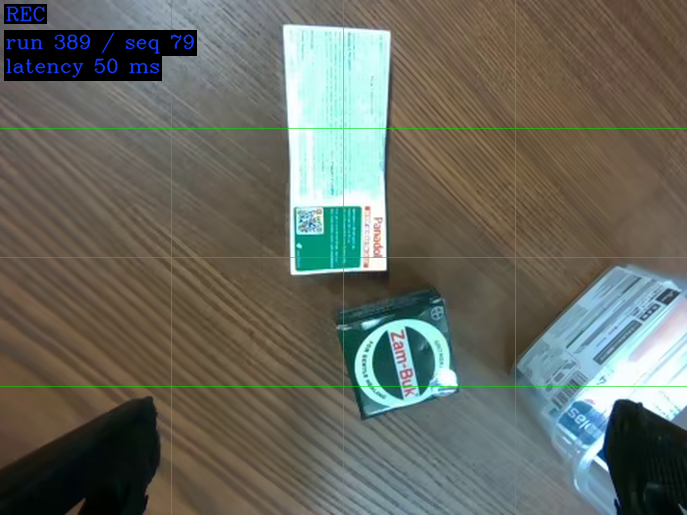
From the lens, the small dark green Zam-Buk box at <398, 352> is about 0.259 m away.
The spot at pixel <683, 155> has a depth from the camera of 0.277 m.
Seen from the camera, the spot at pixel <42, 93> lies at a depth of 0.241 m.
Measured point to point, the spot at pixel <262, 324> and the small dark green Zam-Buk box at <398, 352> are 0.081 m apart.
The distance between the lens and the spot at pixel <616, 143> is 0.271 m.
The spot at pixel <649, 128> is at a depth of 0.271 m.
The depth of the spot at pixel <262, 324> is 0.277 m.
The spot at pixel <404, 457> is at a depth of 0.307 m.
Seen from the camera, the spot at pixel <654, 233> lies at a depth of 0.287 m.
